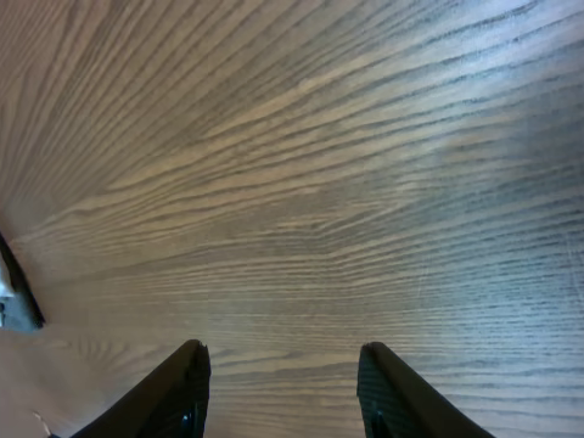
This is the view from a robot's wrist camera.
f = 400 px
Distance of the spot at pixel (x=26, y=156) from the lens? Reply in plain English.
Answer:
The spot at pixel (x=26, y=156) sits about 39.7 centimetres away.
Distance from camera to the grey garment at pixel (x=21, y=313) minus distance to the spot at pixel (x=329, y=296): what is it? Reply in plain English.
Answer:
Close to 31.4 centimetres.
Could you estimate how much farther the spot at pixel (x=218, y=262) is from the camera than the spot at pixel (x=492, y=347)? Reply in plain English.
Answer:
It's 9.4 centimetres farther away.
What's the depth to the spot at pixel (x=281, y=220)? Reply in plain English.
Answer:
Maybe 24.1 centimetres.
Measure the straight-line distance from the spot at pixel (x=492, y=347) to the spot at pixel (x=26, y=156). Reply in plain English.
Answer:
Somewhere around 44.3 centimetres.
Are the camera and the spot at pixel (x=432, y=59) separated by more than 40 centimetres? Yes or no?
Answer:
No
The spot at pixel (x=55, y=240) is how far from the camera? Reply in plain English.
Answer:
Around 44.1 centimetres.
